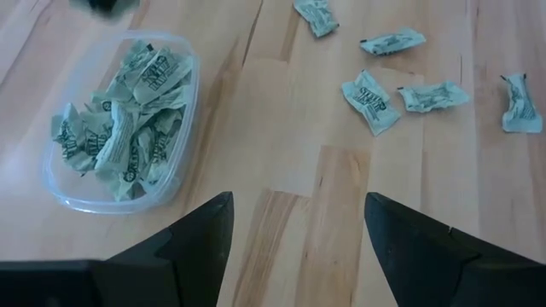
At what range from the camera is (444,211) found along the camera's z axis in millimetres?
219

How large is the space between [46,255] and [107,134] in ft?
0.353

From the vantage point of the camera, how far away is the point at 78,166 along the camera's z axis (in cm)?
18.9

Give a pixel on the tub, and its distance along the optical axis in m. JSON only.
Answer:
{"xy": [120, 128], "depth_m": 0.190}

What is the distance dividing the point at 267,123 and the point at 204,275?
0.183 m

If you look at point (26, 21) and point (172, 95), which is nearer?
point (172, 95)

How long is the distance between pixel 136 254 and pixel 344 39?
278 millimetres

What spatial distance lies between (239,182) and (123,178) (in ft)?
0.279

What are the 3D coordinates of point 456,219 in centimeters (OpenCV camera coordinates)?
(14.3, 5.0, 21.6)

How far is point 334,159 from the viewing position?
9.24 inches

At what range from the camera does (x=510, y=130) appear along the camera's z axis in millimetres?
241

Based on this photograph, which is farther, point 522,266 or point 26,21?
point 26,21

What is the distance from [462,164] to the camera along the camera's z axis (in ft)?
0.761

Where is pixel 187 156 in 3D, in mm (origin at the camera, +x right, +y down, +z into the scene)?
(-76, 0, 237)

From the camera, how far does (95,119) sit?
19.7 centimetres

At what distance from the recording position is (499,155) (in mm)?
234

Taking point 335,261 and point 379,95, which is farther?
point 379,95

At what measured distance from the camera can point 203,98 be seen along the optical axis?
257 millimetres
